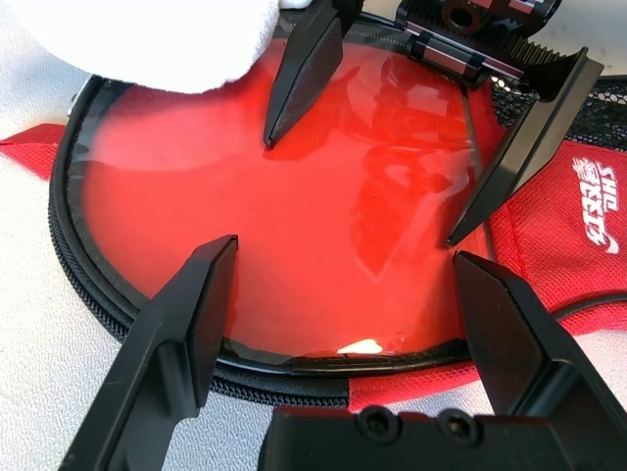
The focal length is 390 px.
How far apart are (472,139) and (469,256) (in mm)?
76

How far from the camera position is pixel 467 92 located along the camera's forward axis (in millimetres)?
183

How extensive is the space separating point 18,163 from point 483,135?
20.1cm

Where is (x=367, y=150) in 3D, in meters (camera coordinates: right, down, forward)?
(0.024, -0.037, 0.164)

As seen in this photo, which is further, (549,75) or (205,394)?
(549,75)

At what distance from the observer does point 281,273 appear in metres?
0.141

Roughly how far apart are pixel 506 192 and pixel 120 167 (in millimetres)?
143

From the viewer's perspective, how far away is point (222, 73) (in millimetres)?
159

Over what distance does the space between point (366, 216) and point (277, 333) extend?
0.056m

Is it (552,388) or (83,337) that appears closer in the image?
(552,388)

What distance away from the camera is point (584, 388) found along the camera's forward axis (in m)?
0.071

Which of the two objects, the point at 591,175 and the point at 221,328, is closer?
the point at 221,328

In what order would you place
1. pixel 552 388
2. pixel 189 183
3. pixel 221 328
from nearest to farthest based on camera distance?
pixel 552 388, pixel 221 328, pixel 189 183

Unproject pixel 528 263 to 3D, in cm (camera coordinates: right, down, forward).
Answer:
(7.6, 0.9, 13.5)

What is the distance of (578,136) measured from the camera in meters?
0.167

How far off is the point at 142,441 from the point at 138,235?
8.3 cm

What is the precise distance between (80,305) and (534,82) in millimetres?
197

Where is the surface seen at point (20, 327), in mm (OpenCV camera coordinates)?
(-104, 32, 136)

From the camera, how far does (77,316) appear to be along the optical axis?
14.0cm

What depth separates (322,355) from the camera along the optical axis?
128 mm

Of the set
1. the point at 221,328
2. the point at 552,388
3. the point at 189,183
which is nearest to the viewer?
the point at 552,388

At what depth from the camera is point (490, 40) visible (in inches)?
6.32

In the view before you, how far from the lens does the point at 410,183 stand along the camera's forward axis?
0.157 meters
